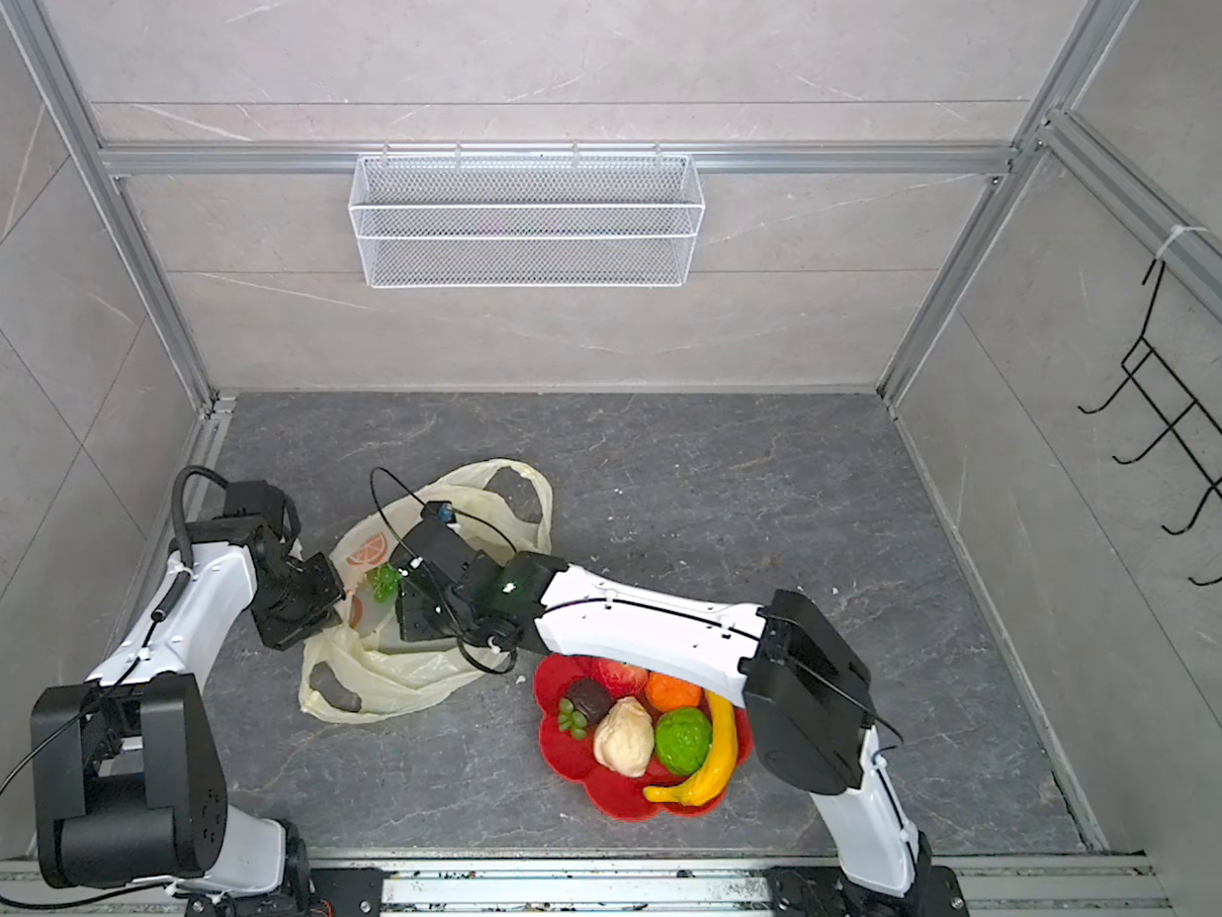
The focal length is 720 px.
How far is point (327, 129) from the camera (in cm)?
91.6
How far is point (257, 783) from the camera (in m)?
0.837
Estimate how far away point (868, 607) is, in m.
0.980
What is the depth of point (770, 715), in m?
0.488
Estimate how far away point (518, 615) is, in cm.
60.0
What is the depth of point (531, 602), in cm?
60.7
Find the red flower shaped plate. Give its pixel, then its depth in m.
(576, 761), 0.835 m
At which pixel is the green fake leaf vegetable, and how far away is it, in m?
(683, 734), 0.805 m
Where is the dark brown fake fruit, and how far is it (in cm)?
(593, 696), 84.0 cm
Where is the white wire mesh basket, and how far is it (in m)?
(410, 231), 0.952 m
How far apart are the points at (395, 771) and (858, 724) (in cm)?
53.1
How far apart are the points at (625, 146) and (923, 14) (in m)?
0.355
